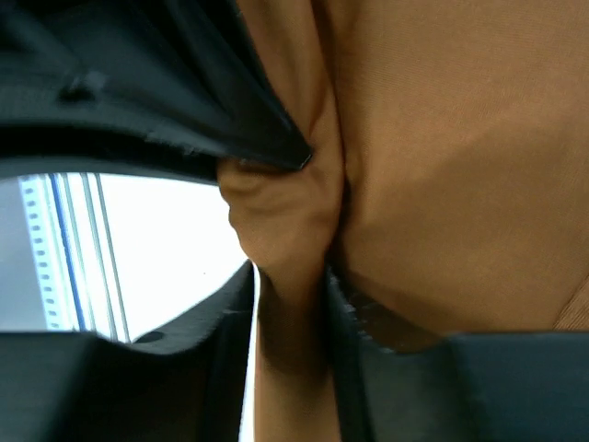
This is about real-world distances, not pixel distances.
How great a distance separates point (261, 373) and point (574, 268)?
109mm

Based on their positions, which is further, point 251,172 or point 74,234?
point 74,234

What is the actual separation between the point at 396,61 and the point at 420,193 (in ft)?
0.149

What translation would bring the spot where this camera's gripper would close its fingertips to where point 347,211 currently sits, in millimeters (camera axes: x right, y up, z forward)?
(22, 25, -15)

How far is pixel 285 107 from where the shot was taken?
128 mm

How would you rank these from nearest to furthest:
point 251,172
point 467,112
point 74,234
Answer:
point 467,112 < point 251,172 < point 74,234

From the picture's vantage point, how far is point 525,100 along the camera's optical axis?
4.03 inches

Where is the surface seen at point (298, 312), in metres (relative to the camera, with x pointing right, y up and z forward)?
(0.002, -0.032, 0.128)

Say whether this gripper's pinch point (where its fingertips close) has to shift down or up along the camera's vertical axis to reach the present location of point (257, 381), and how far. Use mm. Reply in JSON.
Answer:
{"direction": "down", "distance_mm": 42}

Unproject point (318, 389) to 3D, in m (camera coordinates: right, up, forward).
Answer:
(0.010, -0.063, 0.135)

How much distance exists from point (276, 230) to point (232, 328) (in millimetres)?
40

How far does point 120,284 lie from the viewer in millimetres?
253

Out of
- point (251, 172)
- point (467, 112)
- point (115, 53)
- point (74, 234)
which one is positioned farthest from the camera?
point (74, 234)

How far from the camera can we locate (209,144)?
111mm

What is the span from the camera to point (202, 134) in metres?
0.106

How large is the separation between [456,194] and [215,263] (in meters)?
0.127

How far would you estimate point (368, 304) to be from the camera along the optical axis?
0.320 ft

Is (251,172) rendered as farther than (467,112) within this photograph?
Yes

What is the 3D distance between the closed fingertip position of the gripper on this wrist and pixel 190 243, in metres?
0.079

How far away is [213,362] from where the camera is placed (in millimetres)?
74

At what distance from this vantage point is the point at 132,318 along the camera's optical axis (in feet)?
0.821

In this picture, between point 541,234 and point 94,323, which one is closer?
point 541,234

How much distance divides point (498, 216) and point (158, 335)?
0.332 ft

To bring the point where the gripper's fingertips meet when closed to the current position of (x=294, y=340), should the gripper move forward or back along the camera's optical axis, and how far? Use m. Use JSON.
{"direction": "back", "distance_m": 0.019}

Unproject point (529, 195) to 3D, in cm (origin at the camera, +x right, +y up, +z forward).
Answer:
(7.0, 0.8, 10.5)

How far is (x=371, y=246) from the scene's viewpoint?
0.427 ft

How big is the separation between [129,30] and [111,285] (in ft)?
0.692
